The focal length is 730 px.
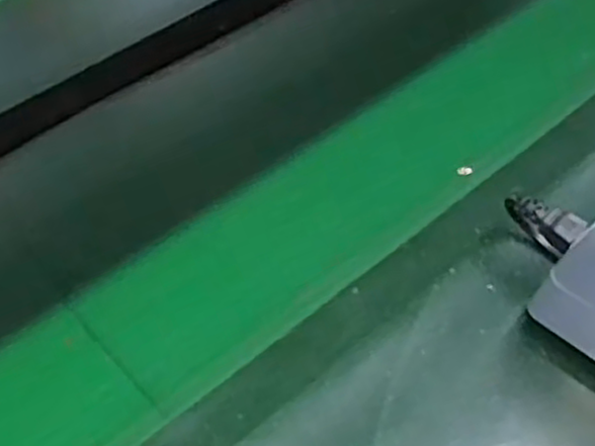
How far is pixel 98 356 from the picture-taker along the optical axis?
0.483m

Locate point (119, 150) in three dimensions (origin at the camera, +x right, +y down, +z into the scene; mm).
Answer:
(-163, -65, 696)

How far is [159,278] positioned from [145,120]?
0.227 metres

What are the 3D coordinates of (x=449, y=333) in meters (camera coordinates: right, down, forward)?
(0.101, 0.074, 0.474)

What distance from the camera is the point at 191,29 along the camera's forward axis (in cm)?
71.2

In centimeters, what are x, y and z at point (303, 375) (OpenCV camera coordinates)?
(0.4, 9.8, 45.6)

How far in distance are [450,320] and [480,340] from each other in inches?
0.93

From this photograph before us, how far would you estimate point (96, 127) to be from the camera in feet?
2.232

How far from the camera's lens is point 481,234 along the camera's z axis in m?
0.525

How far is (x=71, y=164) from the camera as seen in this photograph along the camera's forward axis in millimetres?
671

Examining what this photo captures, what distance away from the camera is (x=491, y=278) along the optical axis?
0.499 m

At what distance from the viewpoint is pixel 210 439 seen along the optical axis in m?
0.431

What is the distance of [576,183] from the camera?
21.78 inches

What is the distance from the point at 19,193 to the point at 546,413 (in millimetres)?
474

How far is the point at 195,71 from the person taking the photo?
2.369 ft
